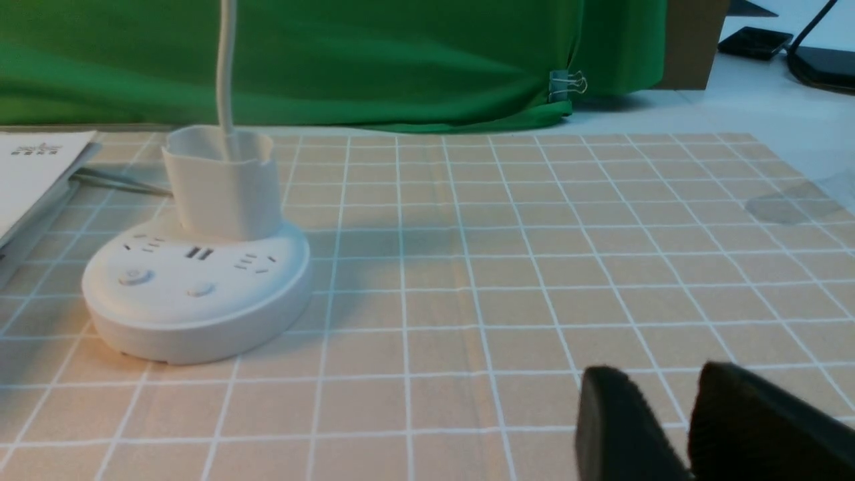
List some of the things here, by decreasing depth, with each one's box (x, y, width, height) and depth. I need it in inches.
black electronic device: [718, 27, 75, 33]; 36.0 in
black electronic device: [787, 0, 68, 94]; 31.9 in
brown cardboard box: [655, 0, 75, 90]; 28.5 in
binder clip: [547, 69, 41, 34]; 24.8 in
green cloth: [0, 0, 667, 132]; 24.1 in
white paper stack: [0, 132, 96, 157]; 17.7 in
white round electronic device: [82, 214, 230, 150]; 13.7 in

